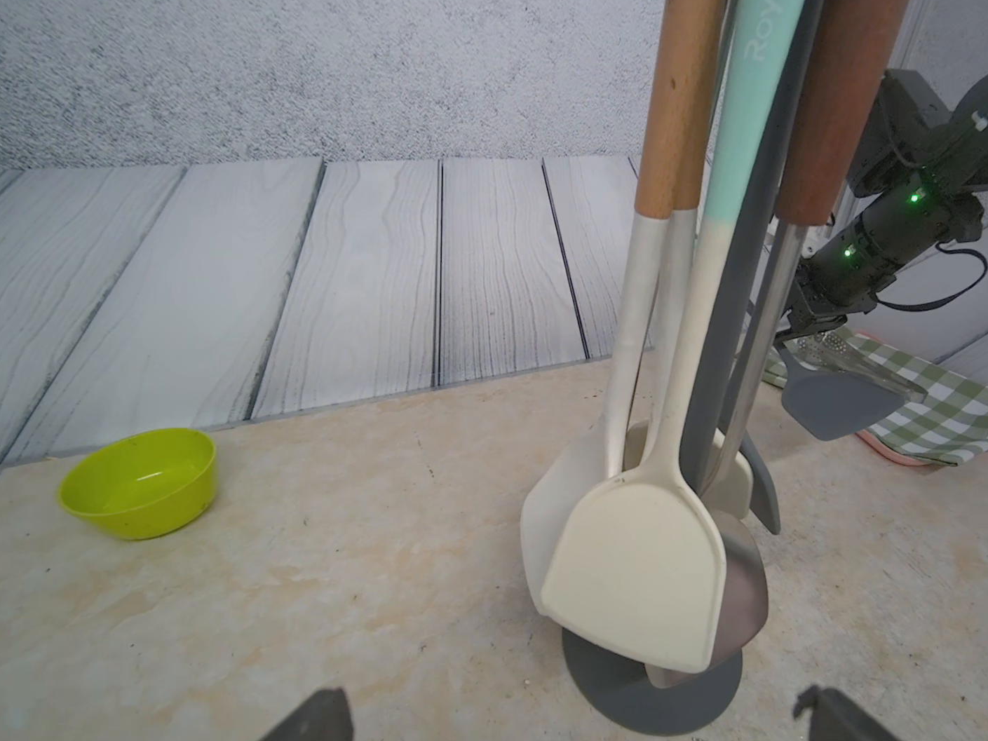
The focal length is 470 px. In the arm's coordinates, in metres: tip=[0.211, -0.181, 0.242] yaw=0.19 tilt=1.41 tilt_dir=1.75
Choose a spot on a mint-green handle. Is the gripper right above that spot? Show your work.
Mint-green handle: at (735, 152)
Spot straight below the gripper: below the picture
Offset right in the picture ~ 0.054 m
Offset up in the picture ~ 0.137 m
Picture right, in the arm's axes = (cos(yaw), sin(yaw)) = (cos(0.19), sin(0.19)) = (0.982, 0.189)
Picture up, in the arm's axes = (-sin(yaw), cos(yaw)) = (-0.189, 0.982)
Move = offset right * picture right + offset up * picture up = 0.054 * (0.982, 0.189) + 0.137 * (-0.189, 0.982) = (0.027, 0.145) m
Target = tip + move = (0.211, -0.181) + (0.027, 0.145) = (0.238, -0.036) m
Distance to move = sqrt(0.027**2 + 0.145**2) = 0.147 m
Lined up (within 0.02 m)? 0.147 >= 0.02, so no
